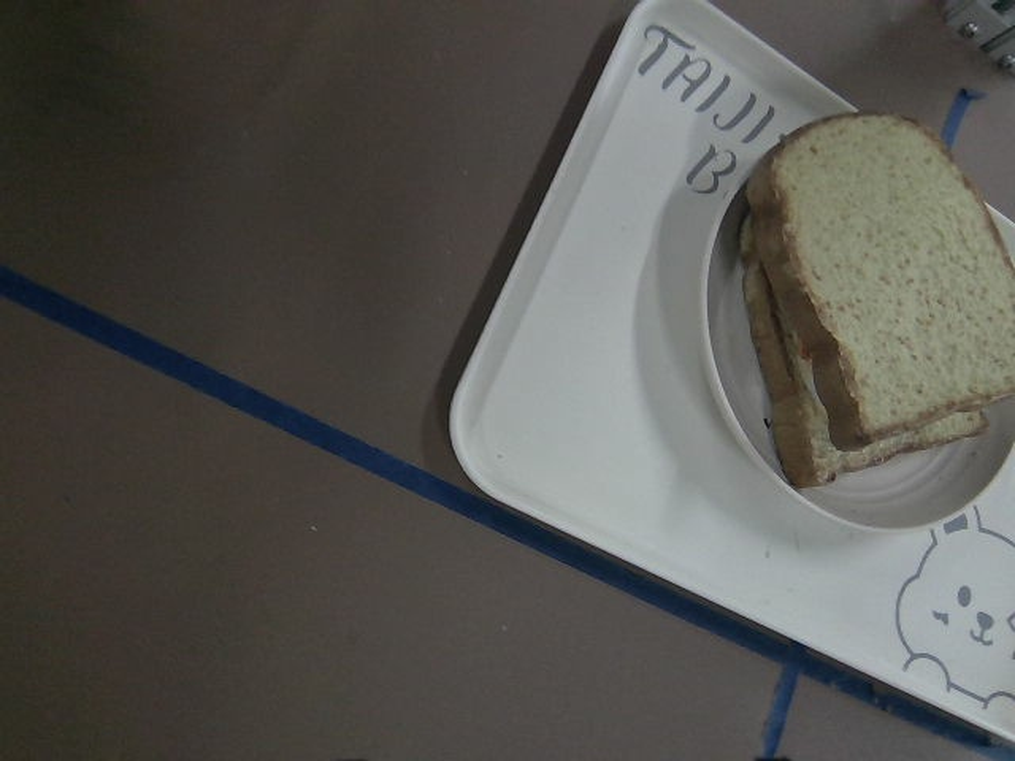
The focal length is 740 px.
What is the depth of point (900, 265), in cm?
31.9
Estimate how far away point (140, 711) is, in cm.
26.7
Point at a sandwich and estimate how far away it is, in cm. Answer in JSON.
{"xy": [879, 286], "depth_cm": 31.5}
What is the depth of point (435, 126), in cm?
32.8
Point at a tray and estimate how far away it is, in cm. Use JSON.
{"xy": [571, 414], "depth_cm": 32.9}
